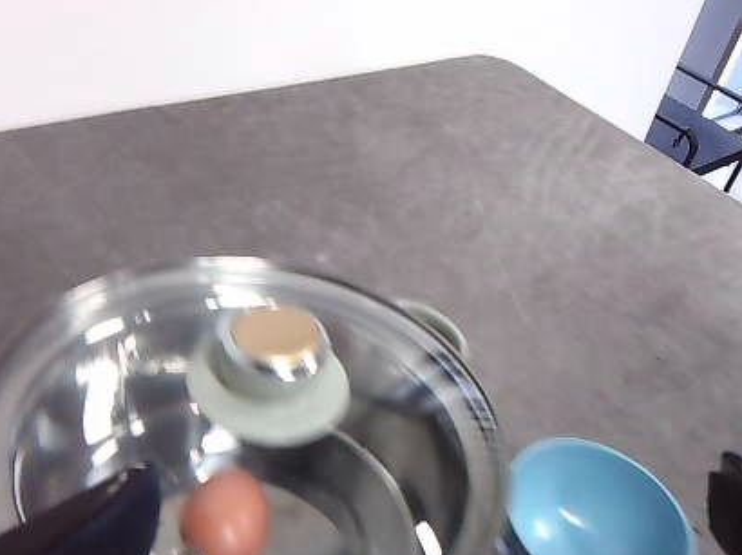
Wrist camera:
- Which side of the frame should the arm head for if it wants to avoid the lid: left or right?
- Right.
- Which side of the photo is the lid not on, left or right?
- Right.
